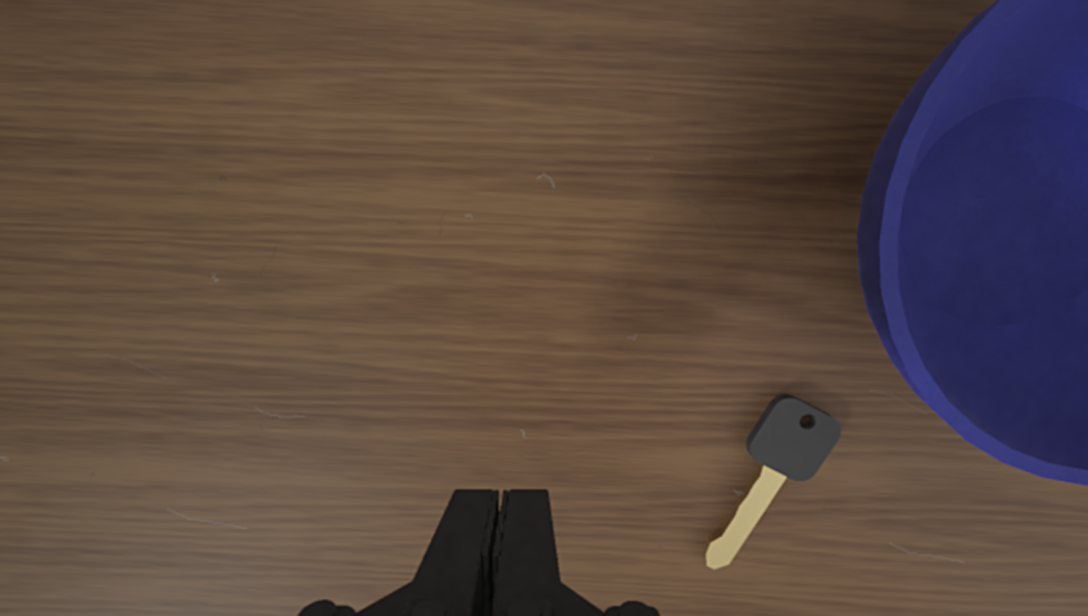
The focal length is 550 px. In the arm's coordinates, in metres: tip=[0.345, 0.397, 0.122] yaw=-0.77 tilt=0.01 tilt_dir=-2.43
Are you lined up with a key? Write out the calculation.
Key: pixel (778, 462)
Going straight down, the gripper lands at: (510, 465)
Error right in the image ≈ 0.067 m
Error up in the image ≈ 0.003 m
Image right, in the arm's axes = (cos(yaw), sin(yaw)) = (cos(-0.77), sin(-0.77)) = (0.718, -0.696)
Image up, in the arm's axes = (-sin(yaw), cos(yaw)) = (0.696, 0.718)
Move = error right × image right + error up × image up = 0.067 × (0.718, -0.696) + 0.003 × (0.696, 0.718) = (0.050, -0.044) m
Goal = tip + move = (0.345, 0.397) + (0.050, -0.044) = (0.395, 0.353) m
Length of the move = √(0.050² + (-0.044)²) = 0.067 m
Lined up (within 0.02 m)? 0.067 ≥ 0.02, so no
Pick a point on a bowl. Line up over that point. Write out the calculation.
Bowl: pixel (991, 236)
Going straight down, the gripper lands at: (510, 465)
Error right in the image ≈ 0.110 m
Error up in the image ≈ 0.059 m
Image right, in the arm's axes = (cos(yaw), sin(yaw)) = (cos(-0.77), sin(-0.77)) = (0.718, -0.696)
Image up, in the arm's axes = (-sin(yaw), cos(yaw)) = (0.696, 0.718)
Move = error right × image right + error up × image up = 0.110 × (0.718, -0.696) + 0.059 × (0.696, 0.718) = (0.120, -0.034) m
Goal = tip + move = (0.345, 0.397) + (0.120, -0.034) = (0.465, 0.363) m
Length of the move = √(0.120² + (-0.034)²) = 0.125 m
Lined up before moving (within 0.02 m)? 0.125 ≥ 0.02, so no
